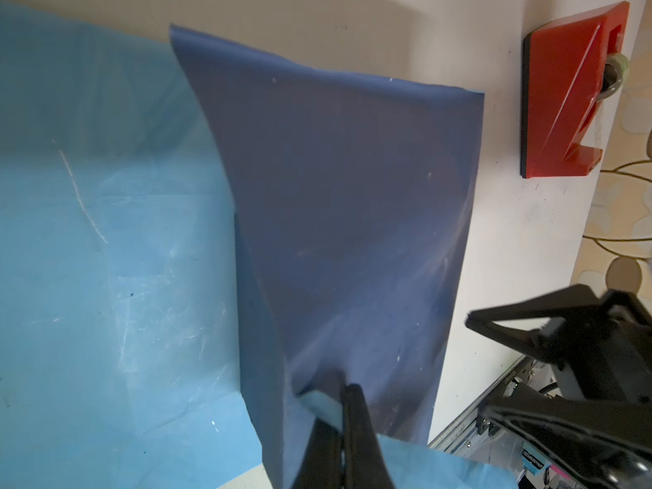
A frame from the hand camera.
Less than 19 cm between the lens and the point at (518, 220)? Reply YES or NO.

NO

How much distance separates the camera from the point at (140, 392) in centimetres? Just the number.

16.5

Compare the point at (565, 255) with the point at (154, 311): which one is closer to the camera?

point at (154, 311)

